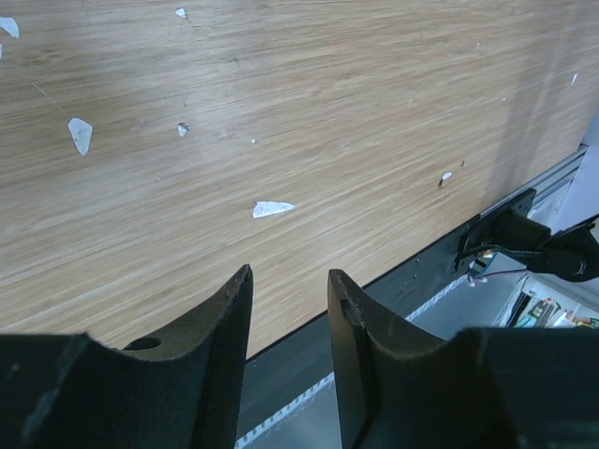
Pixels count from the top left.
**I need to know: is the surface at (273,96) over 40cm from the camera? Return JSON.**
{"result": false}

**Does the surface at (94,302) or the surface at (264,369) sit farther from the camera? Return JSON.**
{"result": "surface at (264,369)"}

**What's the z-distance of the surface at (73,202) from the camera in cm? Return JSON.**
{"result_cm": 17.3}

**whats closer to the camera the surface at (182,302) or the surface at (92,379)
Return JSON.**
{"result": "surface at (92,379)"}

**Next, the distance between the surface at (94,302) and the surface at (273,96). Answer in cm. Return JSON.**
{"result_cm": 15.5}

